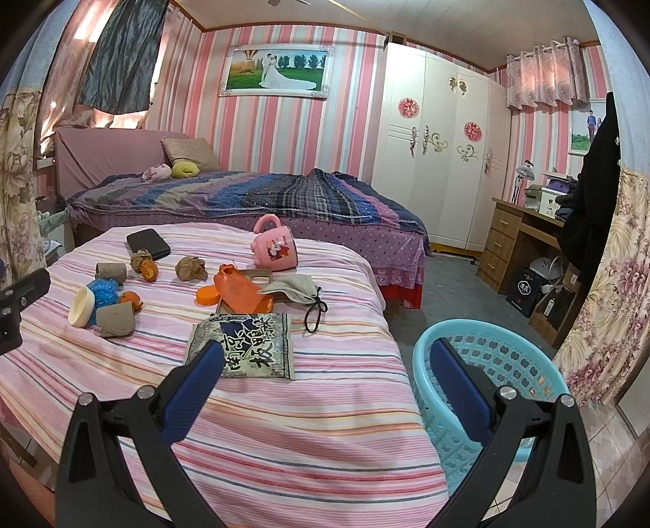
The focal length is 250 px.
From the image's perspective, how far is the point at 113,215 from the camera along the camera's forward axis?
942 millimetres

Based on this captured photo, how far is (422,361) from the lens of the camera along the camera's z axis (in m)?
0.252

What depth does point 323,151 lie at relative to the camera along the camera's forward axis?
2724 mm

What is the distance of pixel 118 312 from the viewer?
0.753 feet

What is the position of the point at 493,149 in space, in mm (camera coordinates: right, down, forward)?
(1867, -1297, 2093)

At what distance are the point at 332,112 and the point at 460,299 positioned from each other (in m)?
2.408

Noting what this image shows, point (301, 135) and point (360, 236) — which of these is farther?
point (301, 135)

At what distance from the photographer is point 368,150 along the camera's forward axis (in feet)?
8.921

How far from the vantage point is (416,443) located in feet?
0.556

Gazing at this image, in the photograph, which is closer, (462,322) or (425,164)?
(462,322)

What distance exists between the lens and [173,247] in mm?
477

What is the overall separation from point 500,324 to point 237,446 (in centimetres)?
166.1

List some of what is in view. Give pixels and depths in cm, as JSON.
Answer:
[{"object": "basket", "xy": [503, 357], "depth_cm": 32.1}]

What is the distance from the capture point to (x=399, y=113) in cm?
200.7

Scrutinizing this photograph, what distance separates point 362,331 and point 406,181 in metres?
2.276

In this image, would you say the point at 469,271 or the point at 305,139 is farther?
the point at 305,139

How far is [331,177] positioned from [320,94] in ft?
3.643

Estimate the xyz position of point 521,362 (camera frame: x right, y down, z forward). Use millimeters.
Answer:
(318, 156, 292)
